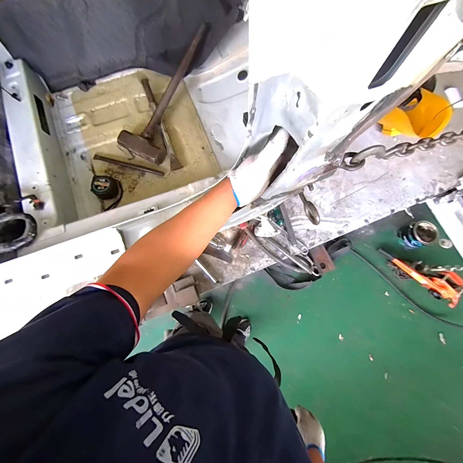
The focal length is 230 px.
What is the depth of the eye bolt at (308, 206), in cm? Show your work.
Edge pixels: (300, 192), (318, 224)
True size ≈ 10.2 cm
Size in pixels = sqrt((318 - 300)^2 + (224 - 192)^2) = 37 px
Distance = focal length * true size / size in pixels = 230 * 10.2 / 37 = 63.4 cm
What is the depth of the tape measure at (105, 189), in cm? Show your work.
Edge pixels: (90, 187), (120, 187)
True size ≈ 8.5 cm
Size in pixels = 120 - 90 = 30 px
Distance = focal length * true size / size in pixels = 230 * 8.5 / 30 = 65.2 cm
